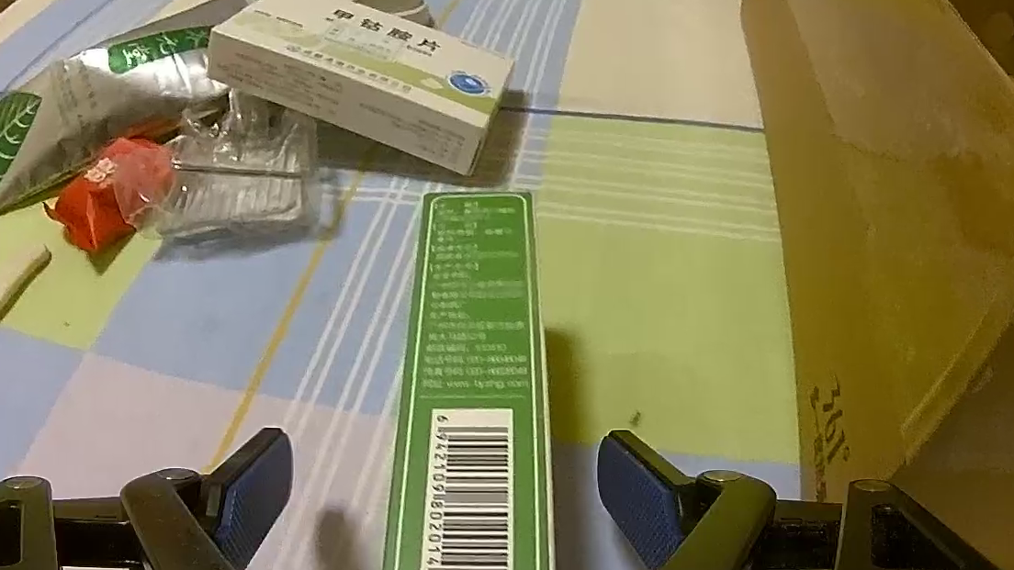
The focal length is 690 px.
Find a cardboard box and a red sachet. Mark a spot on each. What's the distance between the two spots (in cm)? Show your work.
Cardboard box: pixel (468, 531), depth ~ 11.5 cm
Red sachet: pixel (90, 217), depth ~ 25.4 cm
Difference across the image ~ 16.3 cm
Depth difference = 25.4 - 11.5 = 13.9 cm
Straight-line distance = sqrt(difference across the image**2 + depth difference**2) = sqrt(16.3**2 + 13.9**2) = 21.4 cm
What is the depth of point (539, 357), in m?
0.141
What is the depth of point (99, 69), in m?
0.286
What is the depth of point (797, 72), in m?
0.220
